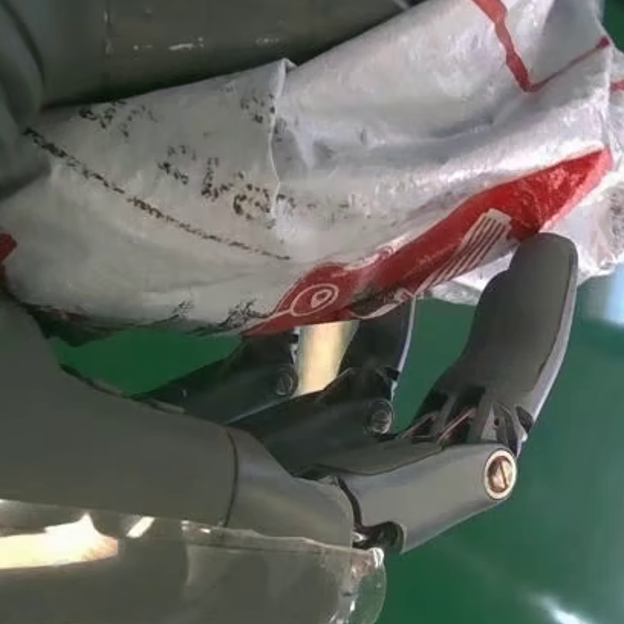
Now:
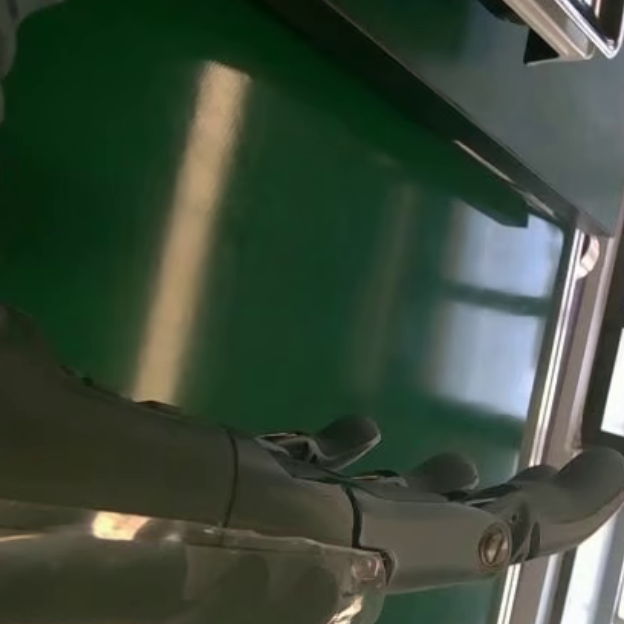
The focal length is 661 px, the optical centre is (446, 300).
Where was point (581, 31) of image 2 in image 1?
out of view
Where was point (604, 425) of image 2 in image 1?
out of view
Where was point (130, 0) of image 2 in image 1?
out of view
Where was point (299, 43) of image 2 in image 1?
out of view
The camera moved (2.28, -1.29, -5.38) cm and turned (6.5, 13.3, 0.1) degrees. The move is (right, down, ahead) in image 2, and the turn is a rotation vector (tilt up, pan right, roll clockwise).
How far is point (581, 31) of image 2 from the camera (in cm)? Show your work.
Match in image 1: out of view, so can't triangulate
Estimated depth ≈ 39.6 cm
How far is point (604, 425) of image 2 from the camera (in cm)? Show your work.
Match in image 1: out of view, so can't triangulate
Estimated depth ≈ 254.2 cm
